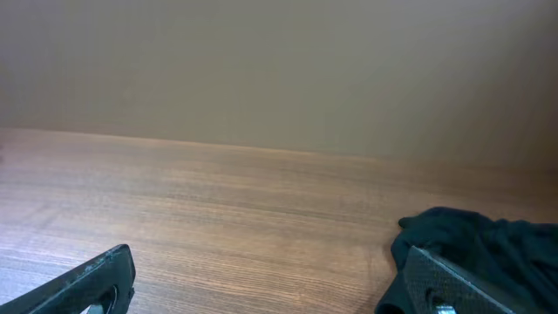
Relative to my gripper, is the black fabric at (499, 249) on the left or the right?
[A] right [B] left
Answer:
A
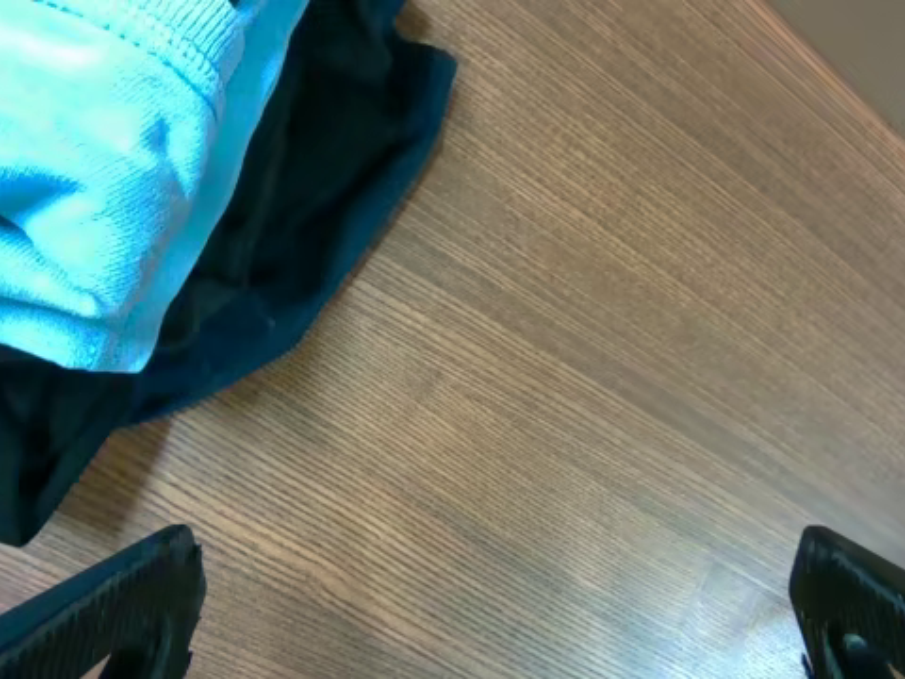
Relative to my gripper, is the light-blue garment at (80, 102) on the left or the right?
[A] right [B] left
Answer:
B
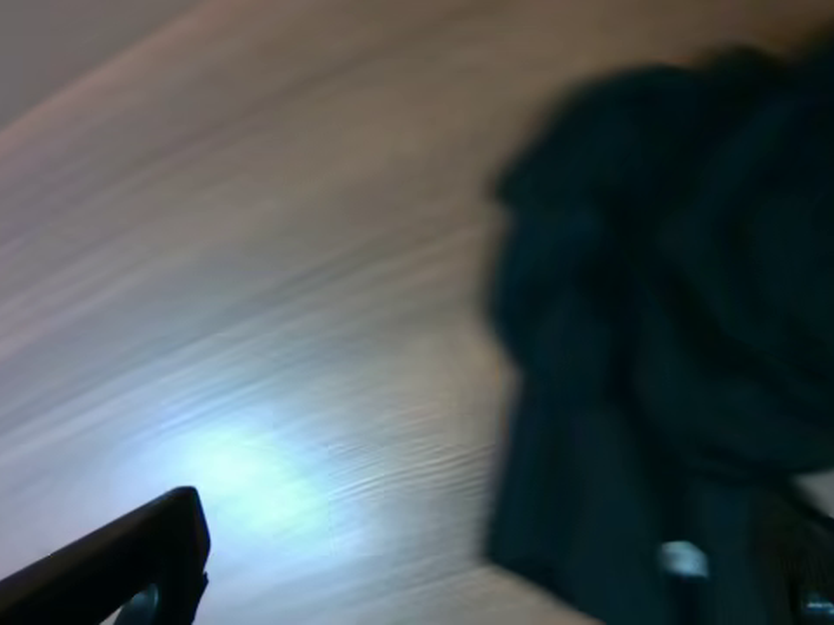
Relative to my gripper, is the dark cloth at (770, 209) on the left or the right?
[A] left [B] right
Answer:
B
